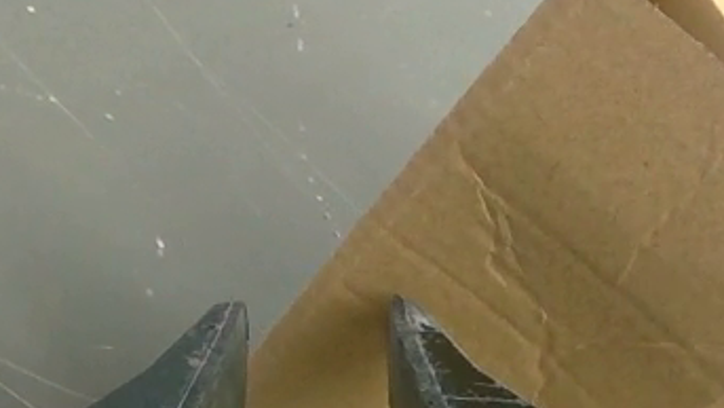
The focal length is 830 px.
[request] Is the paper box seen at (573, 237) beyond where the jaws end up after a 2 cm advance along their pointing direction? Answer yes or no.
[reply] no
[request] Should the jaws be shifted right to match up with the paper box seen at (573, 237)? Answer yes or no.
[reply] yes
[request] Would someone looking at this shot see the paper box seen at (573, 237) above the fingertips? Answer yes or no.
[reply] yes
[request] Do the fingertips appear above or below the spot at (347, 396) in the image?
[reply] above
